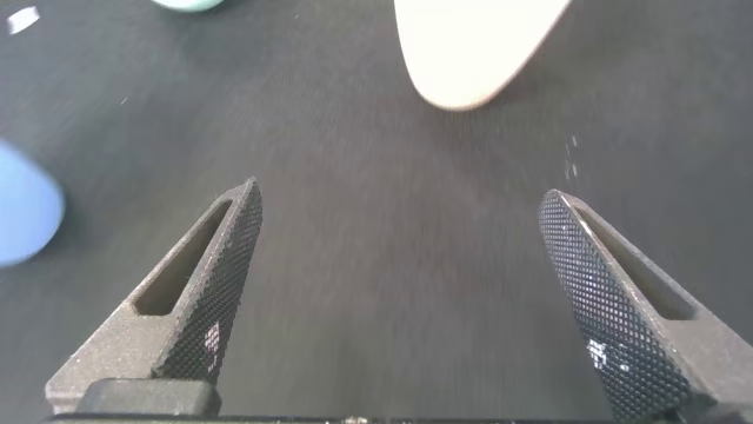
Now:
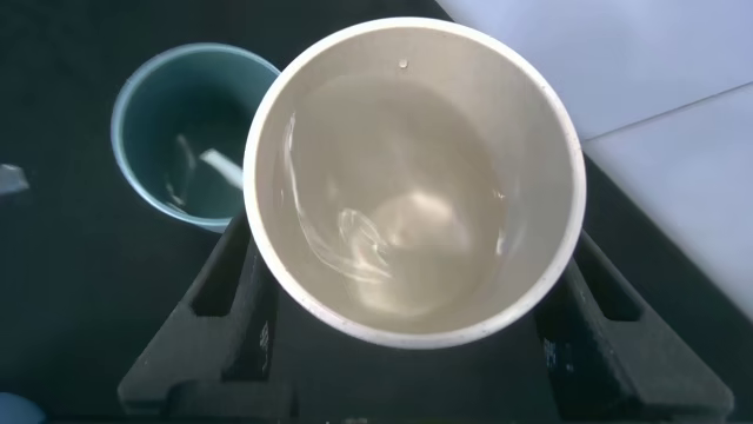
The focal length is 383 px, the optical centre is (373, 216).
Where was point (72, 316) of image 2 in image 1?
[66, 108]
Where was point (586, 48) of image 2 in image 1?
out of view
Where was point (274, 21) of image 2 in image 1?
out of view
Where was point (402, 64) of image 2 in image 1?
out of view
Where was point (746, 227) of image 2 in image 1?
out of view
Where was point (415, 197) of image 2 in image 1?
out of view
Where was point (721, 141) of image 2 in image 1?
out of view
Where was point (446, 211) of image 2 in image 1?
out of view
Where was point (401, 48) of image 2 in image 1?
out of view
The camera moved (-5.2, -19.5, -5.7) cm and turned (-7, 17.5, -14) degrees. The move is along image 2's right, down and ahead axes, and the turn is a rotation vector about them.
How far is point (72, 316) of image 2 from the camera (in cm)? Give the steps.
In image 1: (66, 108)
Lens distortion: small
Without the rotation = (66, 108) rotated by (7, -17.5, 14) degrees = (-168, -127)
Shift in y = -127 − 316 = -443 px
Pixels from centre = -127 − 216 = -343 px
Depth = (focal length × move down − pixels from centre × move ahead) / shift = (383 × (-19.5) − (-343) × (-5.7)) / (-443) = (-7468.5 − 1955.1) / (-443) = -9423.6 / (-443) = 21.3 cm
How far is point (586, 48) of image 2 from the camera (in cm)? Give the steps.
In image 1: out of view, so can't triangulate
Depth by eye ≈ 29.1 cm
